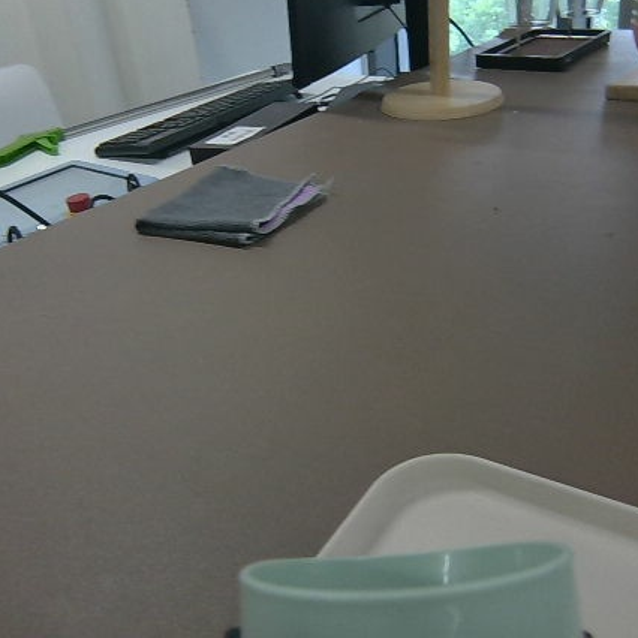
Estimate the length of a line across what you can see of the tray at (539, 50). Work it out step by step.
Physical size ≈ 16.7 cm
Opposite edges: (481, 50), (595, 50)
Size in pixels = 595 - 481 = 114 px
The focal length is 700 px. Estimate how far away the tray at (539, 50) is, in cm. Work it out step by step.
Depth = focal length · physical size / size in pixels = 700 · 16.7 / 114 = 102.5 cm
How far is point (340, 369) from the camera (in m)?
0.377
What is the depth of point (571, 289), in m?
0.427
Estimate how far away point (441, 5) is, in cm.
77.5
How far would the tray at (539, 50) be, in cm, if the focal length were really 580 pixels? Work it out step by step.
Depth = focal length · physical size / size in pixels = 580 · 16.7 / 114 = 85.0 cm
